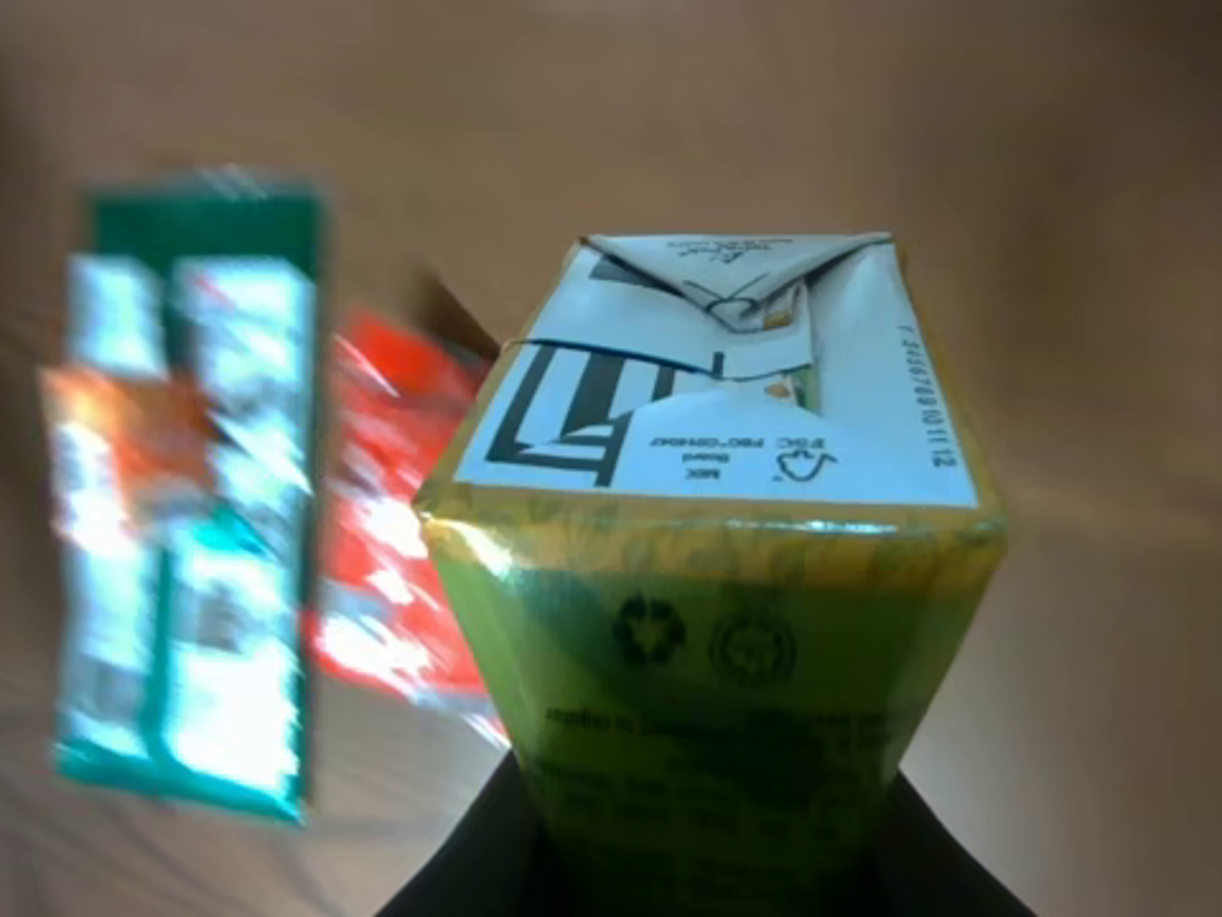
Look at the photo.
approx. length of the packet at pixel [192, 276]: 30.3 cm
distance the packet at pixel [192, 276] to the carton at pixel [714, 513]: 41.9 cm
